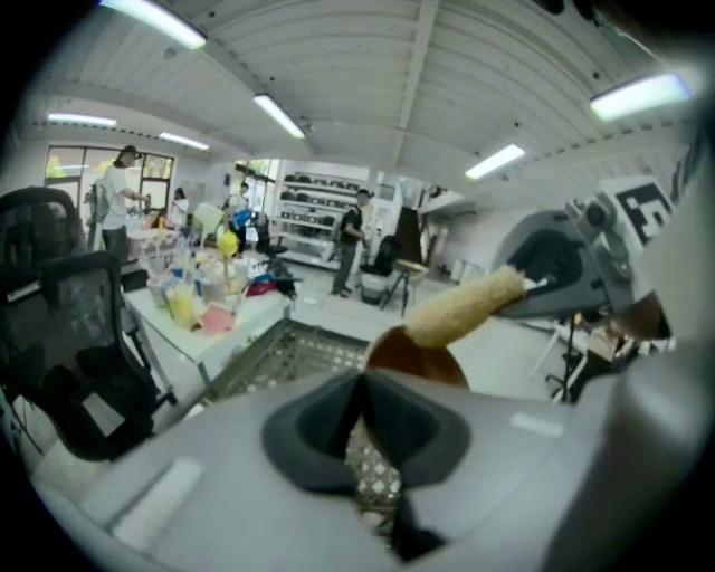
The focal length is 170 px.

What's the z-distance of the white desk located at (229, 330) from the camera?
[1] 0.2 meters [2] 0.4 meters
2
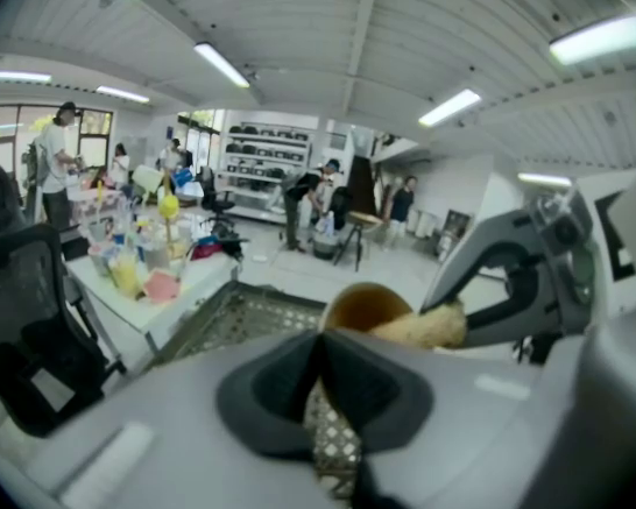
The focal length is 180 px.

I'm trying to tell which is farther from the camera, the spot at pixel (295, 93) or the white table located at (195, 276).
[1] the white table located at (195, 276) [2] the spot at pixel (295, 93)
2
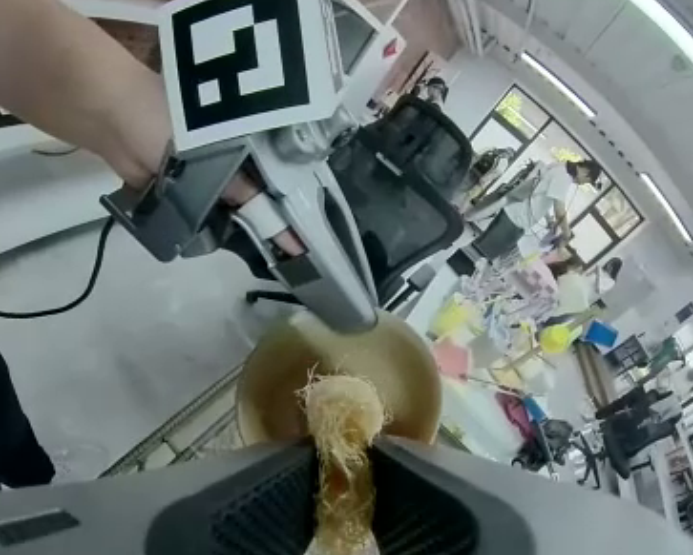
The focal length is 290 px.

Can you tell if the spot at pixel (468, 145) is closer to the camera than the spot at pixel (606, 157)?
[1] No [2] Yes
2
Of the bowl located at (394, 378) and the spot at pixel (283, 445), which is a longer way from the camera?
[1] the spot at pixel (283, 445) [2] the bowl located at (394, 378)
2
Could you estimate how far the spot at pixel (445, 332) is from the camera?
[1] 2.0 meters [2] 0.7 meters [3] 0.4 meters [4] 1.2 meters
2
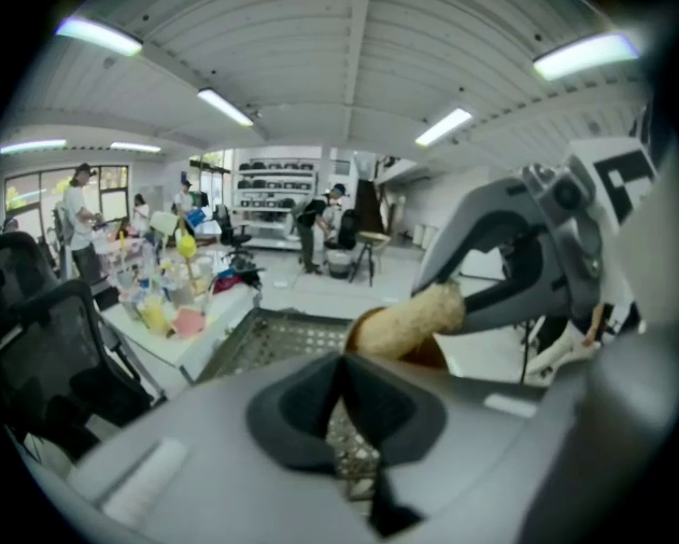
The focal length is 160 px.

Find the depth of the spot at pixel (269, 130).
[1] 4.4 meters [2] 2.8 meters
2
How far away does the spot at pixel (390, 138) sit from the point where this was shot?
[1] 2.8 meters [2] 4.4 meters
1
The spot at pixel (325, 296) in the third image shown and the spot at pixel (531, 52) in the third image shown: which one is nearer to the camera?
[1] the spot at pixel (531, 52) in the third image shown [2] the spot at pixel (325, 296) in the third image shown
2
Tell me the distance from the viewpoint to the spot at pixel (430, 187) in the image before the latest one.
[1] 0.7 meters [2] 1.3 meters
1
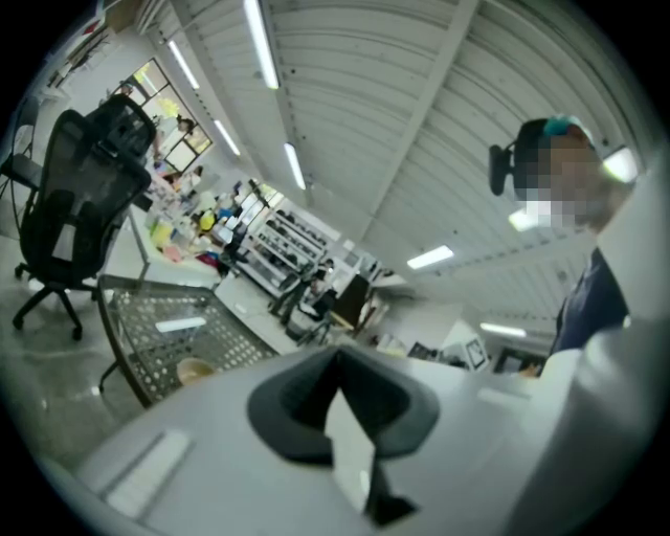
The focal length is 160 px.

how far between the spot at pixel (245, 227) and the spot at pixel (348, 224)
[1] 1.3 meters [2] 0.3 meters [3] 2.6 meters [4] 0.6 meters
3
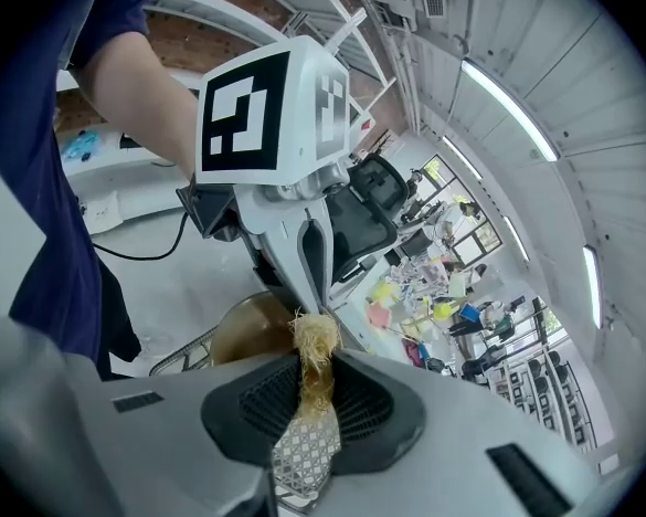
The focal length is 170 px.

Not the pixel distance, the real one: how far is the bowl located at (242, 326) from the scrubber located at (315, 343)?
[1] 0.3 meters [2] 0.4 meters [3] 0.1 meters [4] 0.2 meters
3
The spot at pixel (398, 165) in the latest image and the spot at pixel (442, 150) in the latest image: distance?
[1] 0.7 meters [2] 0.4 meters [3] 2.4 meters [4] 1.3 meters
4
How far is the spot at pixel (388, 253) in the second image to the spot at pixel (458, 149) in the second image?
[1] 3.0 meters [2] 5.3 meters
1
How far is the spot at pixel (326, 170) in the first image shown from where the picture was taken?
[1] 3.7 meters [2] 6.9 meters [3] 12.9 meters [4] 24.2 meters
1
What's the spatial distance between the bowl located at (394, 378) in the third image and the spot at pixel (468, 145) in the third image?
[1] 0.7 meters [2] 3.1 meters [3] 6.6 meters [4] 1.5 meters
1
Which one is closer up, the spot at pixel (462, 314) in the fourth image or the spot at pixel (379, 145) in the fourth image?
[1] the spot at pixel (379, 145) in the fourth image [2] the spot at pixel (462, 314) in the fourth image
2
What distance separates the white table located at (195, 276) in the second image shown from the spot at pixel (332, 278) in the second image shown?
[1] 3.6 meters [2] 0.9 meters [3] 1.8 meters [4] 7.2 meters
3
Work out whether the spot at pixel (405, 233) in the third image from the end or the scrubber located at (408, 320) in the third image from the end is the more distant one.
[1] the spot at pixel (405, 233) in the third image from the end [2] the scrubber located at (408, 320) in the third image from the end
1
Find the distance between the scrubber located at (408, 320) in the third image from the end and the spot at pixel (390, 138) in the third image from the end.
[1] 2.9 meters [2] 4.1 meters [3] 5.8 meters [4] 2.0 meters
2
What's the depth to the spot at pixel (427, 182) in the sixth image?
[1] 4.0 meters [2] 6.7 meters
1
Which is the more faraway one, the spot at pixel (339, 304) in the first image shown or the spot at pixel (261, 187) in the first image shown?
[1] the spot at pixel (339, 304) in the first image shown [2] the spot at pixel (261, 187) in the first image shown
2
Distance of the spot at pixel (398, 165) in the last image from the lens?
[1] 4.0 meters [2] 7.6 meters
1
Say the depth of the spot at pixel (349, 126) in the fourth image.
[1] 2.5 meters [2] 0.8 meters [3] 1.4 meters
1
